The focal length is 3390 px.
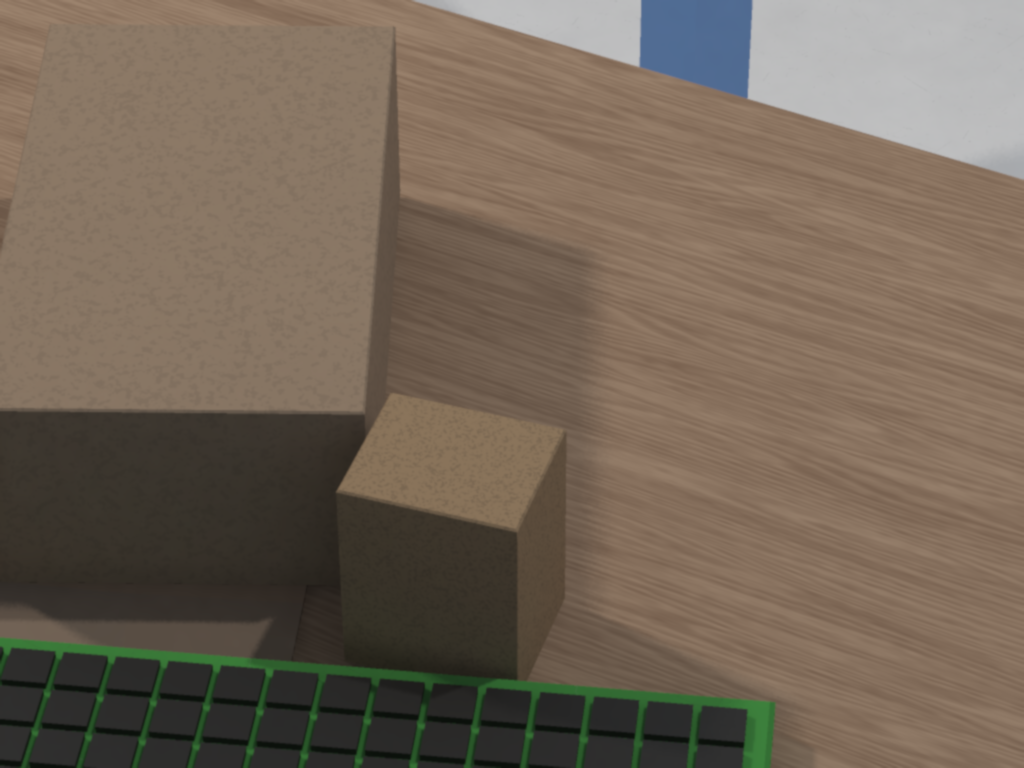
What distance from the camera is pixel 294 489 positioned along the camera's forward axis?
1226mm

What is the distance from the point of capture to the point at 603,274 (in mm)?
1403

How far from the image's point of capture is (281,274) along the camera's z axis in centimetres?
126.2

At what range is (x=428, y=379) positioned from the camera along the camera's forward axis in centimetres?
135.1

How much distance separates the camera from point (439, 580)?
1.187 meters

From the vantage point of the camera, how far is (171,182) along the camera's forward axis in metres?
1.306

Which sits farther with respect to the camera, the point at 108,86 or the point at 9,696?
the point at 108,86

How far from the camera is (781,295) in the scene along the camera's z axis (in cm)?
139.2

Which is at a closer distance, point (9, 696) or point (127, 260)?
point (9, 696)

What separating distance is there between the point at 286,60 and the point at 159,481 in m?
0.222

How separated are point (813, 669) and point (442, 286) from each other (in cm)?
26.2

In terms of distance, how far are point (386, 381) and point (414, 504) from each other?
0.596ft

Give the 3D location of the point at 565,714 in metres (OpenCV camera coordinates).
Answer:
(0.019, 0.115, 1.183)

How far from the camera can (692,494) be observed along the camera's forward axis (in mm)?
1299

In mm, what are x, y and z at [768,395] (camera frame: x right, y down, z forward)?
(102, 5, 1343)

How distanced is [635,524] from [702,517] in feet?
0.085

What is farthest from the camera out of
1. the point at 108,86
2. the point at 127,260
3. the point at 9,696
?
the point at 108,86

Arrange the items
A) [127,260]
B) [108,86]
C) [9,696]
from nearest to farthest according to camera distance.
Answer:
[9,696] → [127,260] → [108,86]

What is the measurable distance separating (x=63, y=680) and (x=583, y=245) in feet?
1.091

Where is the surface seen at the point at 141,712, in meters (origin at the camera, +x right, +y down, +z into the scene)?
(-0.130, 0.115, 1.185)

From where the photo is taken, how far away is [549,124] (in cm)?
148.3

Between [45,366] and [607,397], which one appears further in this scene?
[607,397]

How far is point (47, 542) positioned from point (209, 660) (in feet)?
0.274
